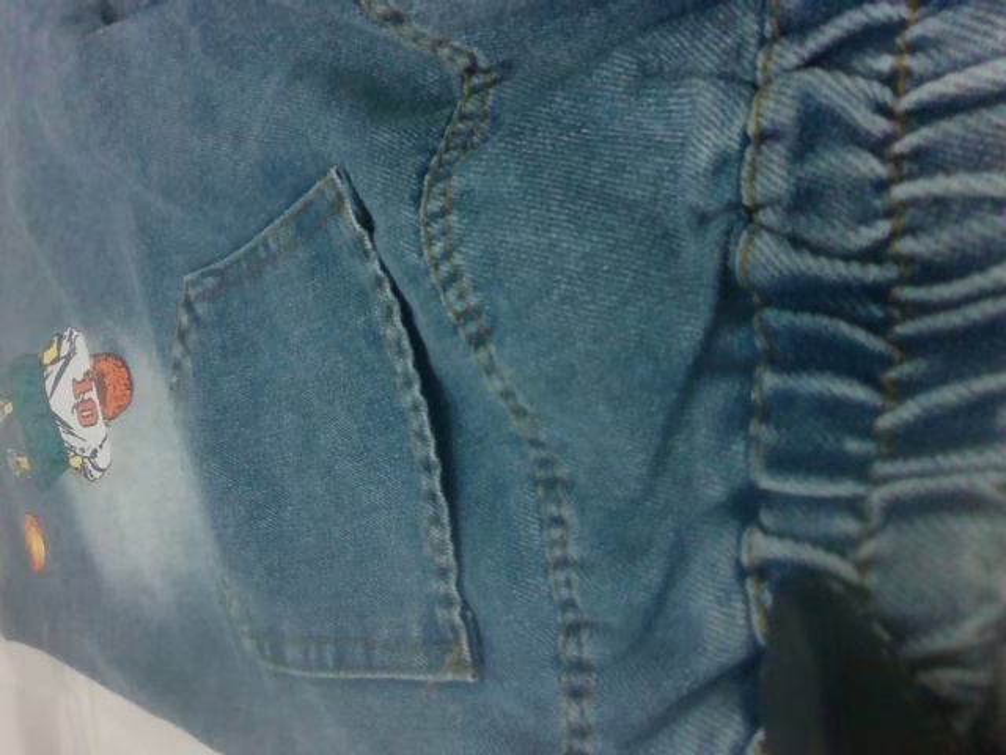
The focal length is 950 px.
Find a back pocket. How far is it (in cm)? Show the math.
Pixel: (294, 381)
Edge pixels: (258, 236), (371, 677)
Size in pixels = √((371 − 258)² + (677 − 236)²) = 455 px
Actual size ≈ 11.7 cm
Depth = focal length × actual size ÷ size in pixels = 950 × 11.7 ÷ 455 = 24.4 cm
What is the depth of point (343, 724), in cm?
25.5
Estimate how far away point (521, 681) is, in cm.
19.5
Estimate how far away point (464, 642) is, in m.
0.209
